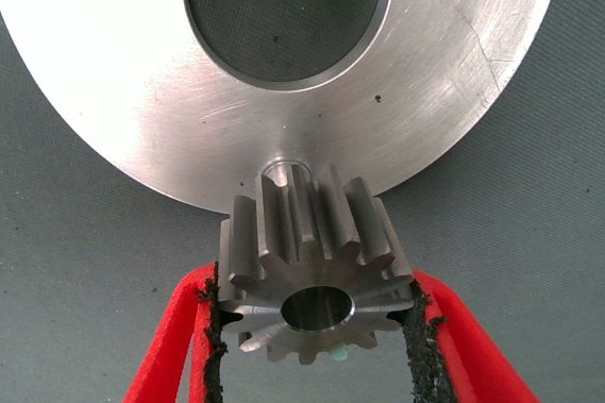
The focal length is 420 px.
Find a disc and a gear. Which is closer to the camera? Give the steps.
Disc: at (112, 47), depth ≈ 10.5 cm
Gear: at (315, 272), depth ≈ 7.9 cm
Compare the depths: 7.9 < 10.5
Answer: gear
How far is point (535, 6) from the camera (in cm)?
10.8
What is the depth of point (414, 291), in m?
0.086
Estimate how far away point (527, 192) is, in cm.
14.9
